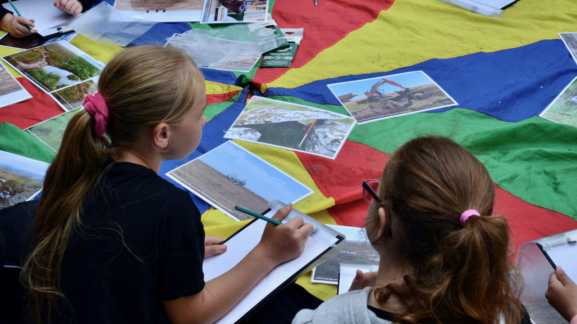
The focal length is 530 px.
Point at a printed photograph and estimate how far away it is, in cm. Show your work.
Pixel: (238, 181)
Opposite edges: (168, 172), (311, 192)
Apparent size = sqrt((311 - 168)**2 + (192 - 172)**2) = 144 px
Real size ~ 34.7 cm
Distance = focal length * real size / apparent size = 530 * 34.7 / 144 = 127.7 cm
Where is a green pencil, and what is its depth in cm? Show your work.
Pixel: (257, 215)
Opposite edges: (234, 206), (280, 223)
Apparent size = sqrt((280 - 234)**2 + (223 - 206)**2) = 49 px
Real size ~ 8.8 cm
Distance = focal length * real size / apparent size = 530 * 8.8 / 49 = 95.2 cm
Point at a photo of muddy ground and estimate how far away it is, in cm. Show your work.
Pixel: (399, 102)
Opposite edges: (349, 110), (446, 94)
Apparent size = sqrt((446 - 349)**2 + (110 - 94)**2) = 98 px
Real size ~ 27.7 cm
Distance = focal length * real size / apparent size = 530 * 27.7 / 98 = 149.8 cm
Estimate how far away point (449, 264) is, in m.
0.743
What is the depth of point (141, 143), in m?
0.881
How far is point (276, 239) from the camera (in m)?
0.950
